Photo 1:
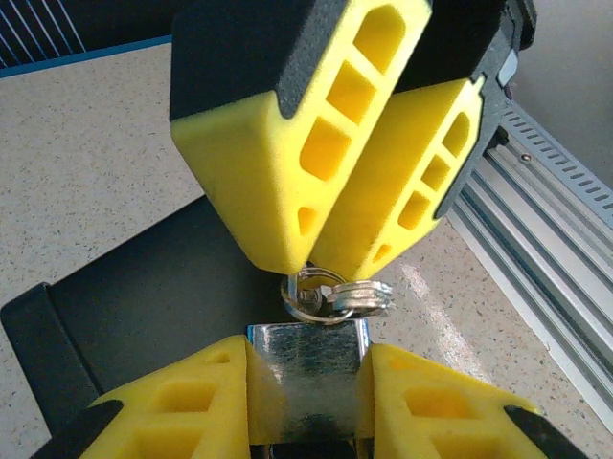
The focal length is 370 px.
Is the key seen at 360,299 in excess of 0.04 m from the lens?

Yes

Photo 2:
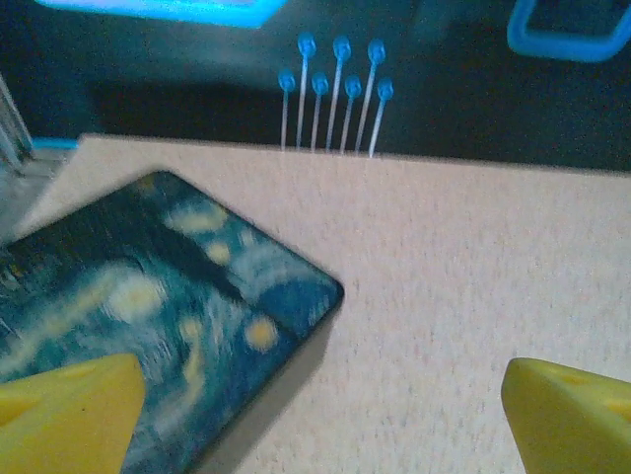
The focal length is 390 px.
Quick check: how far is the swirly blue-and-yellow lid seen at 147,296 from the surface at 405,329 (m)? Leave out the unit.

0.201

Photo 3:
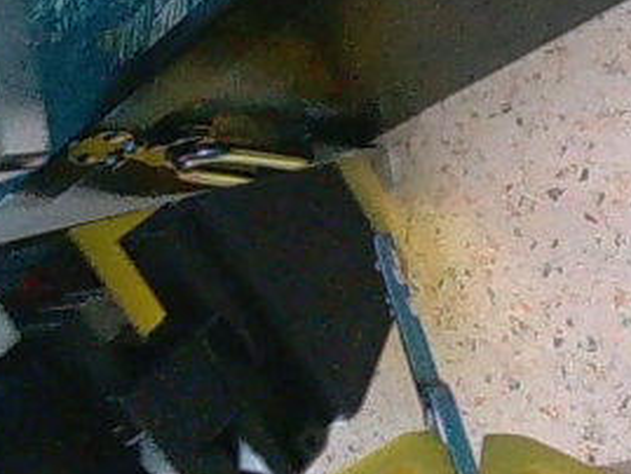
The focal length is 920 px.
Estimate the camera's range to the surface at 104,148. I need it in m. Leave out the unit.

0.221

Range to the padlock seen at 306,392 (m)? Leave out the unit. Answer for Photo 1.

0.083

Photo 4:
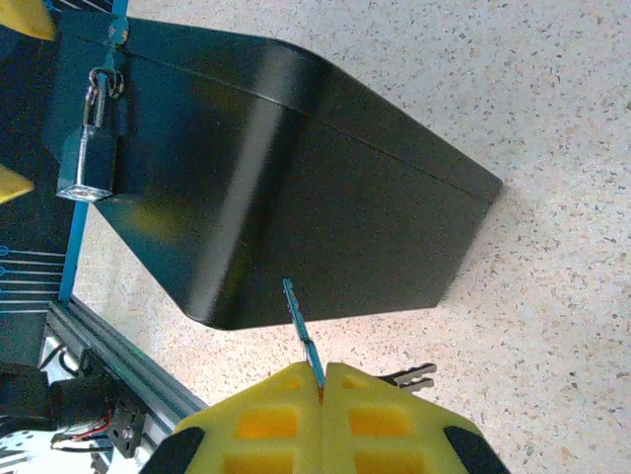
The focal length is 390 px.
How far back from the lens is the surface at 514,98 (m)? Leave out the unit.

0.230

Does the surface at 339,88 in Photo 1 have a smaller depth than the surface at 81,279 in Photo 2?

Yes

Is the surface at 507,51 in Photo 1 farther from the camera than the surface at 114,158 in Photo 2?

No

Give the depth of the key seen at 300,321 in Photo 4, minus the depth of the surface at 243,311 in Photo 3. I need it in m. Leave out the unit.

-0.101

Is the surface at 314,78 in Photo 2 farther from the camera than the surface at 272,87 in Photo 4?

Yes

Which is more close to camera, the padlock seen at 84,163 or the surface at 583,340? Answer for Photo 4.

padlock seen at 84,163

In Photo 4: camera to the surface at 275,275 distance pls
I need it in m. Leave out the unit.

0.122

